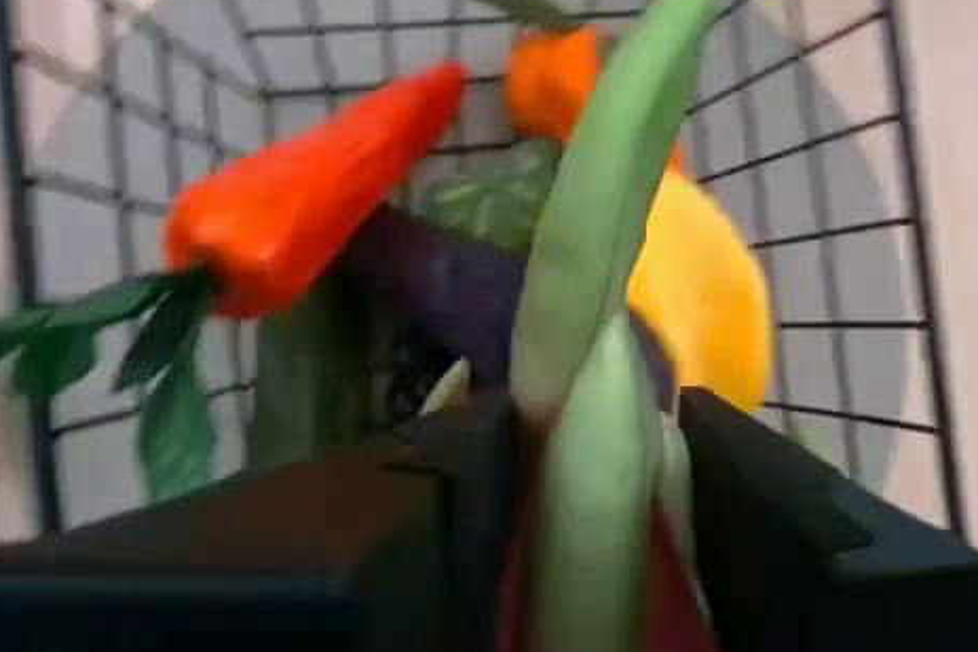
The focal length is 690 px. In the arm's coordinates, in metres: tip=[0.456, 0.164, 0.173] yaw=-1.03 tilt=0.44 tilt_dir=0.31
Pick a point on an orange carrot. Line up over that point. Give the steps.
Orange carrot: pixel (281, 186)
Spot straight below the gripper: (592, 421)
Gap right in the image ≈ -0.067 m
Gap up in the image ≈ 0.054 m
Image right, in the arm's axes = (cos(yaw), sin(yaw)) = (cos(-1.03), sin(-1.03)) = (0.515, -0.857)
Image up, in the arm's axes = (-sin(yaw), cos(yaw)) = (0.857, 0.515)
Move = gap right × image right + gap up × image up = -0.067 × (0.515, -0.857) + 0.054 × (0.857, 0.515) = (0.012, 0.085) m
New position = tip + move = (0.456, 0.164) + (0.012, 0.085) = (0.468, 0.249) m
Distance to move = √(0.012² + 0.085²) = 0.086 m
Lined up before the move (within 0.02 m)? 0.086 ≥ 0.02, so no
